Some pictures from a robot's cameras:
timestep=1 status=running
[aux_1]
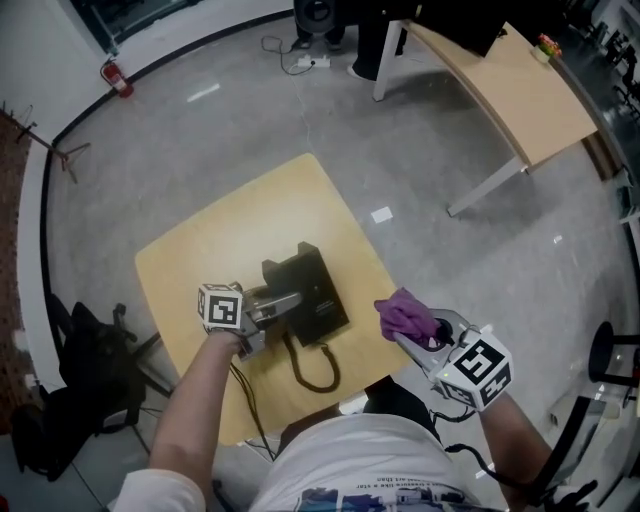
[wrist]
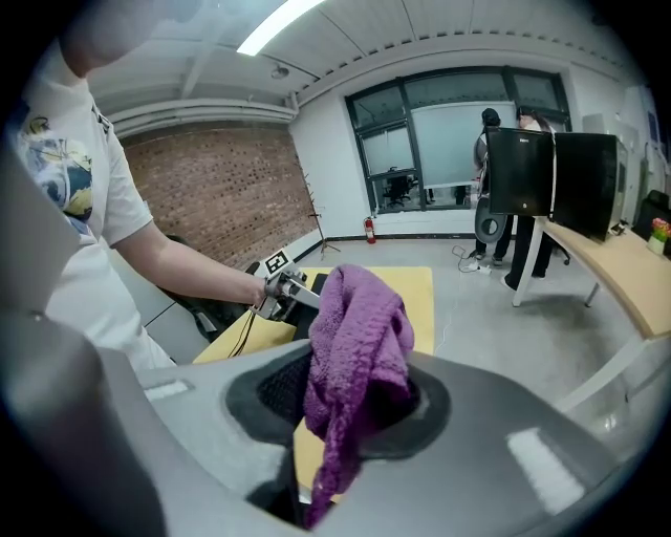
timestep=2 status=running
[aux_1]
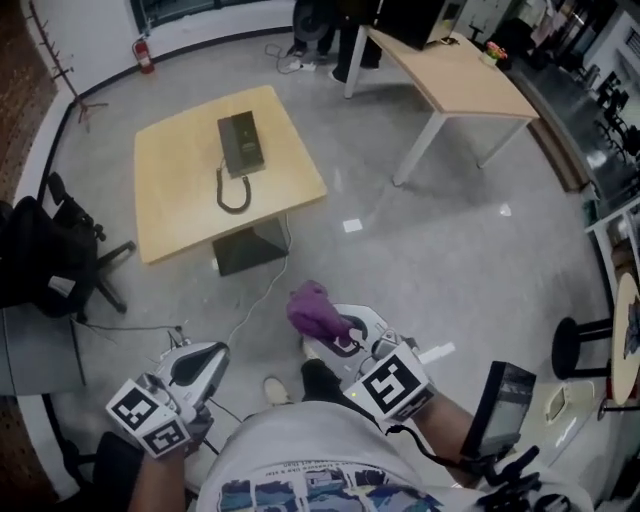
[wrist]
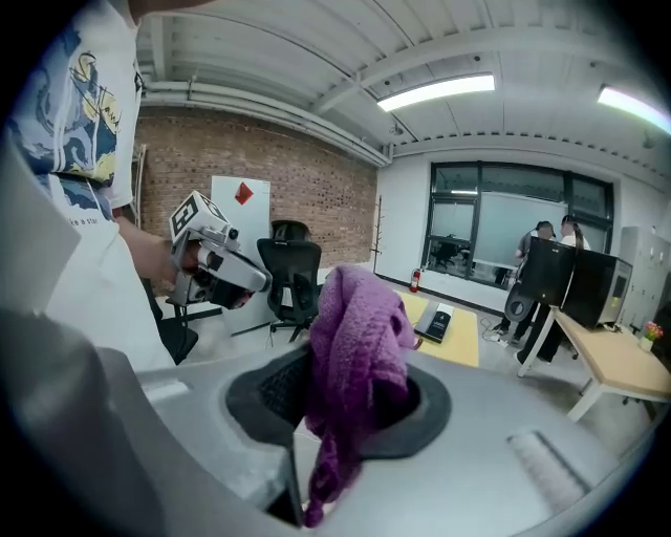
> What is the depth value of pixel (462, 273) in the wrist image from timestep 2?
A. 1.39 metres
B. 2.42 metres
B. 2.42 metres
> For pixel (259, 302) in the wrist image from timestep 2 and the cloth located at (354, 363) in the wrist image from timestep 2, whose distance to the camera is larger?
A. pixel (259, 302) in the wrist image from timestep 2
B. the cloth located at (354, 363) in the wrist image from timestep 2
A. pixel (259, 302) in the wrist image from timestep 2
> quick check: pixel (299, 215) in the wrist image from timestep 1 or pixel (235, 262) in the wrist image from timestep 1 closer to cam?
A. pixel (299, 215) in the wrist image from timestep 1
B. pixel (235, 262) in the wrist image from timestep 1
B. pixel (235, 262) in the wrist image from timestep 1
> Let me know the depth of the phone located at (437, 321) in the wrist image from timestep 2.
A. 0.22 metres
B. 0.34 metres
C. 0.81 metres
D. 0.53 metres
D. 0.53 metres
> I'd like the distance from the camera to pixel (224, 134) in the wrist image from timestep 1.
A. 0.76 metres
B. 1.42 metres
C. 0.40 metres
B. 1.42 metres
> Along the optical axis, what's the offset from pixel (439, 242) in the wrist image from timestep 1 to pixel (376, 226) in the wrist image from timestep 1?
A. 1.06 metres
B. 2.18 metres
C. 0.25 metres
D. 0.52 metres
D. 0.52 metres
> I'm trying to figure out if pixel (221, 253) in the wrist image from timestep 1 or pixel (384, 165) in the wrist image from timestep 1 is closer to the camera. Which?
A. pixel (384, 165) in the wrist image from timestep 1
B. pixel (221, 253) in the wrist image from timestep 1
B. pixel (221, 253) in the wrist image from timestep 1
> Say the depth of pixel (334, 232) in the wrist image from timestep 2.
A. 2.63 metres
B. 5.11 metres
A. 2.63 metres
